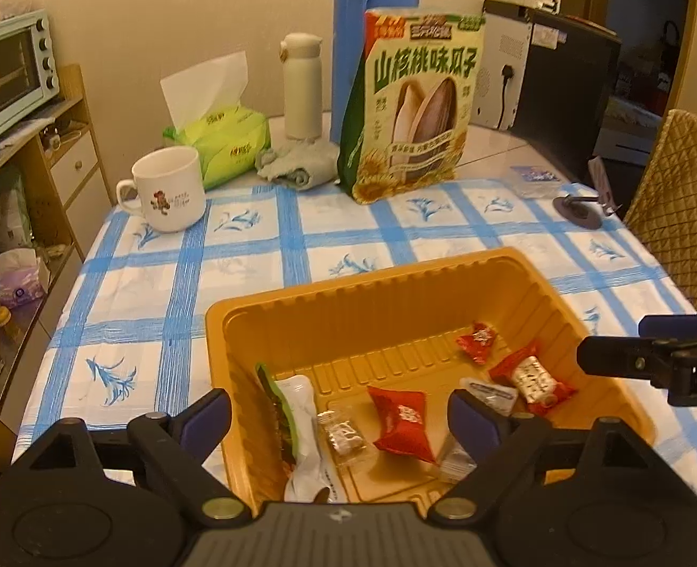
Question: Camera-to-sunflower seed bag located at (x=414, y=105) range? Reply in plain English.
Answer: The depth is 17.6 in.

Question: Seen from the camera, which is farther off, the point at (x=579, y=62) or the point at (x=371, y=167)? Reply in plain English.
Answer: Farther: the point at (x=579, y=62)

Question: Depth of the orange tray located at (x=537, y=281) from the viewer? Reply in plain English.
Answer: 12.3 in from the camera.

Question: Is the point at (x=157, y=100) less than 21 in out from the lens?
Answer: Nope.

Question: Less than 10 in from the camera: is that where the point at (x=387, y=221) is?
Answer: Nope.

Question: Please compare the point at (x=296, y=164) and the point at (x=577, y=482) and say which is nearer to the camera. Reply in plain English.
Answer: It's the point at (x=577, y=482).

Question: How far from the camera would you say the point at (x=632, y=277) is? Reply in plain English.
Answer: About 17.0 in.

